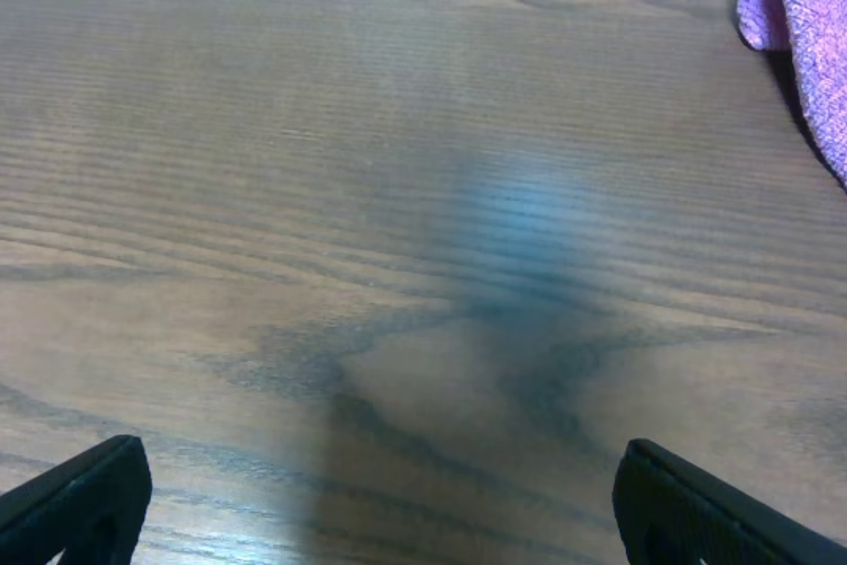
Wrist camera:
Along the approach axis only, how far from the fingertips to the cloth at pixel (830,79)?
about 196 mm
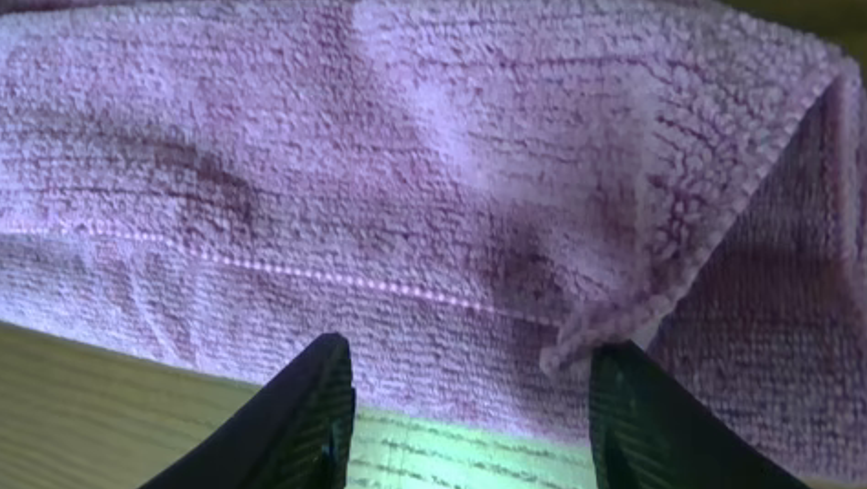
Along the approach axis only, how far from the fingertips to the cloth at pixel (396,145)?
about 47 mm
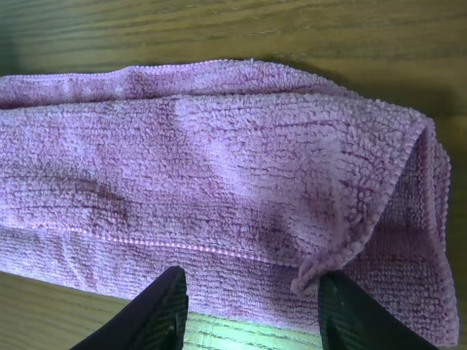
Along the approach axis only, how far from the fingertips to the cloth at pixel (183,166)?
about 56 mm
